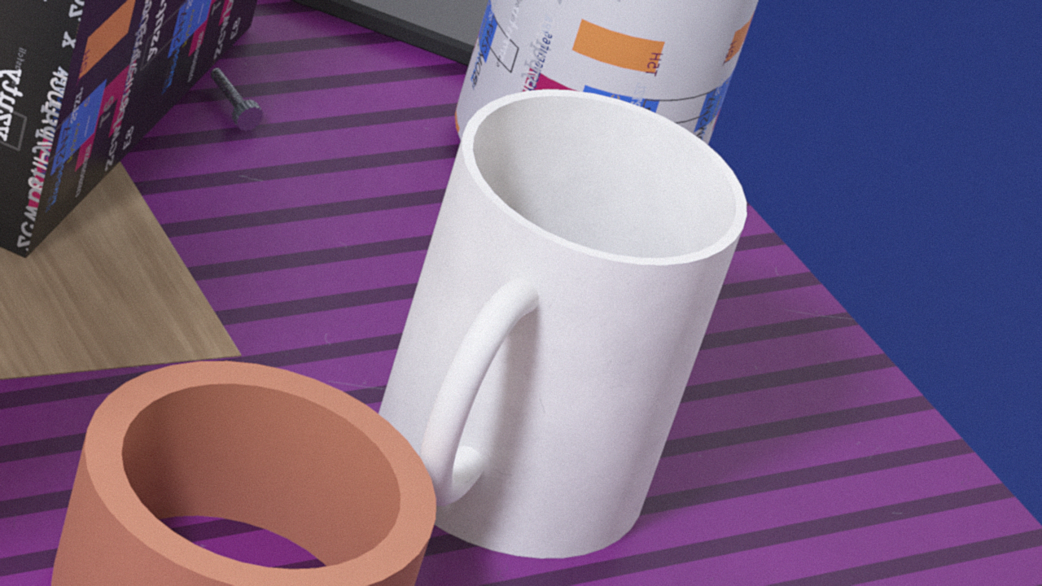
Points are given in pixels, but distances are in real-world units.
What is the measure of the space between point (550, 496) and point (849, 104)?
6.592 ft

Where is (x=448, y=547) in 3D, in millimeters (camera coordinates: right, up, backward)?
(-21, -73, -1067)

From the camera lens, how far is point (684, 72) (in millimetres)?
1187

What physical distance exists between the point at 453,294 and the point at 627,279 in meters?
0.054

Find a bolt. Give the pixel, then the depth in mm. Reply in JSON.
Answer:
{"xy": [242, 109], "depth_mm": 1206}

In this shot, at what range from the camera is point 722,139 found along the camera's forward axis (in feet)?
9.667

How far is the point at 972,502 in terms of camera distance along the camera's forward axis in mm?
1151

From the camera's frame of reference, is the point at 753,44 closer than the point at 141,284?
No

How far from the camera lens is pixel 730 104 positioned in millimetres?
2993

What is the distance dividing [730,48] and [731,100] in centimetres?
180.6

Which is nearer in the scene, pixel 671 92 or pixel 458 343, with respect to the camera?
pixel 458 343

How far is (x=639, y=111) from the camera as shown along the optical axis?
107.7cm

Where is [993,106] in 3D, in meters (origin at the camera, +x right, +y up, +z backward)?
(0.393, 0.155, -3.100)

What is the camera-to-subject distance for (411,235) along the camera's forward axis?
1.188 m

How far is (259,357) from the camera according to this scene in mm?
1116

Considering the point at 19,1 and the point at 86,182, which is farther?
the point at 86,182

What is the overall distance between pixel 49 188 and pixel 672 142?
0.189m

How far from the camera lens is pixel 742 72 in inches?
119.63
